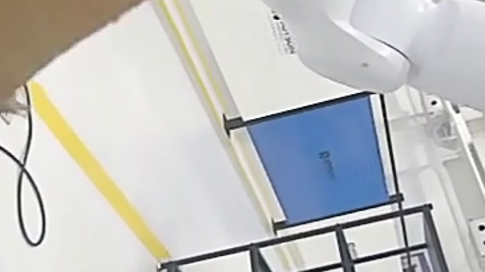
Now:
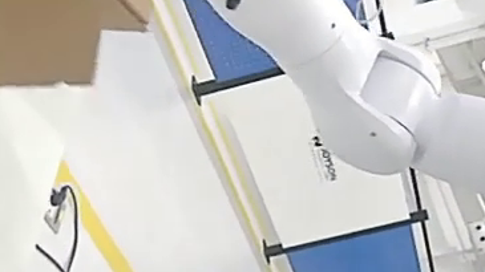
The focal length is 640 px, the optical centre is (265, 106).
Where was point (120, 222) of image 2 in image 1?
[77, 109]
